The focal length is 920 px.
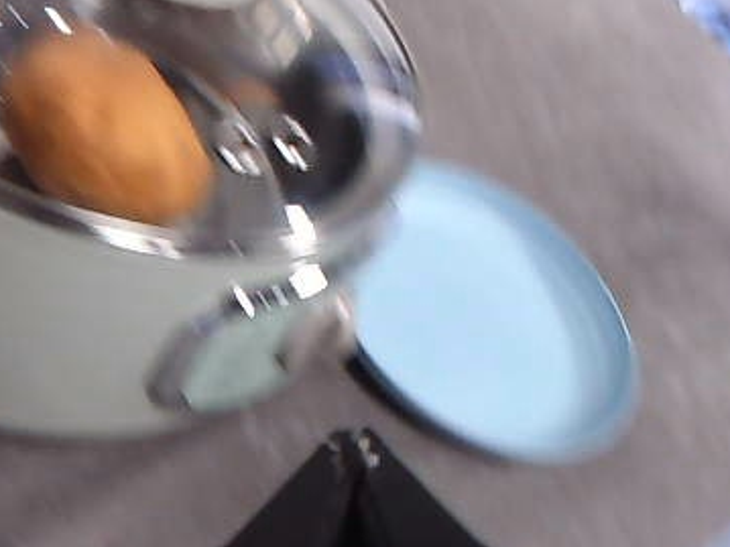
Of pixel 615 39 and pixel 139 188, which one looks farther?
pixel 615 39

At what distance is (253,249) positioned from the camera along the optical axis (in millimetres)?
291

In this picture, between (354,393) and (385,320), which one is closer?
(354,393)

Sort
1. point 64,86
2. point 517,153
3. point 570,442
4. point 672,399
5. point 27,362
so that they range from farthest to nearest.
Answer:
point 517,153
point 672,399
point 570,442
point 64,86
point 27,362

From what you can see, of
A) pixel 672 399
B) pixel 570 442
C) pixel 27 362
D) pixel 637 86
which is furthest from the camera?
pixel 637 86

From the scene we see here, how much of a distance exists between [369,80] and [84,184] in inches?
5.18

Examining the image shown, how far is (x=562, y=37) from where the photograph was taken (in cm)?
81.9

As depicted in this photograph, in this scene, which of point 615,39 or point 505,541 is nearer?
point 505,541

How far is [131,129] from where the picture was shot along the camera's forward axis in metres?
0.344

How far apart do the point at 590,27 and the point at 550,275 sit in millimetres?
377

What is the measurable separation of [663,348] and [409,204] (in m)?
0.194

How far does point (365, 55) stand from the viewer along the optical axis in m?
0.410

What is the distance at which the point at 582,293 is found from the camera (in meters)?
0.573

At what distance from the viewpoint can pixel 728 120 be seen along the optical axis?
2.876 ft

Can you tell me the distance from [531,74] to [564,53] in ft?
0.225

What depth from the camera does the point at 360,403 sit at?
0.451m

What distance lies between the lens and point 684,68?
2.970ft

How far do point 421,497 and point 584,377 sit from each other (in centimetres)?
44.6

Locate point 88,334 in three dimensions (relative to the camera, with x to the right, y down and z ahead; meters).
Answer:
(-0.089, 0.020, 0.295)

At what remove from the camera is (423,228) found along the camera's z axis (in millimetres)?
554

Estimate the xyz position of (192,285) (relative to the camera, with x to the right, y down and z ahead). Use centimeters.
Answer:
(-5.4, 0.4, 28.6)

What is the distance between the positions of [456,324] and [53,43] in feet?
0.856

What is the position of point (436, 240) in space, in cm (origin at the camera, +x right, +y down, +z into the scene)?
(4.3, -1.9, 55.1)
